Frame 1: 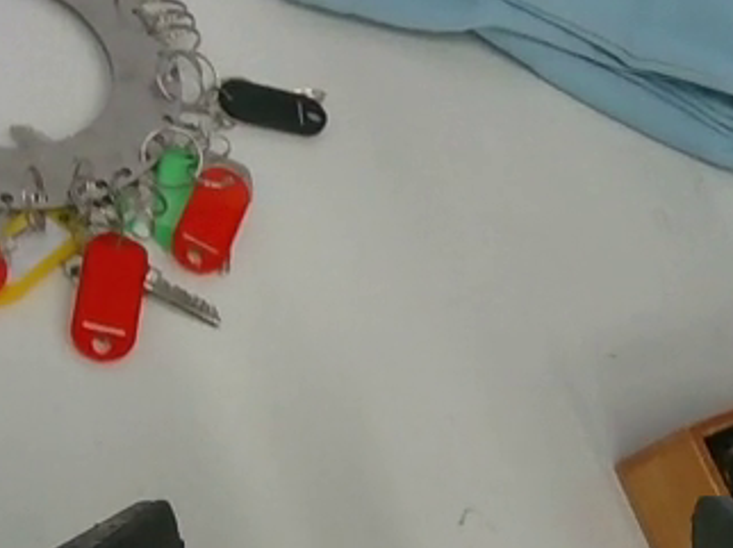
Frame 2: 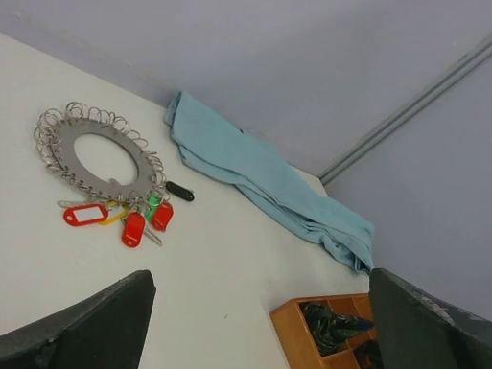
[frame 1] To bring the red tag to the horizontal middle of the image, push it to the right.
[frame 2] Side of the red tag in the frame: left.
